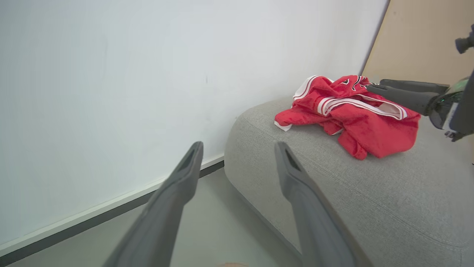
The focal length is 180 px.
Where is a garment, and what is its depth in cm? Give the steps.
Pixel: (376, 124)
Opposite edges: (296, 92), (415, 138)
Span in the image = √((415 - 296)² + (138 - 92)²) = 128 px
Real span ≈ 25.9 cm
Distance from the camera = focal length · real span / span in the image = 180 · 25.9 / 128 = 36.4 cm
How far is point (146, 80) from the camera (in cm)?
43.2
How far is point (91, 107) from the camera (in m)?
0.382
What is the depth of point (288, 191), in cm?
8.9
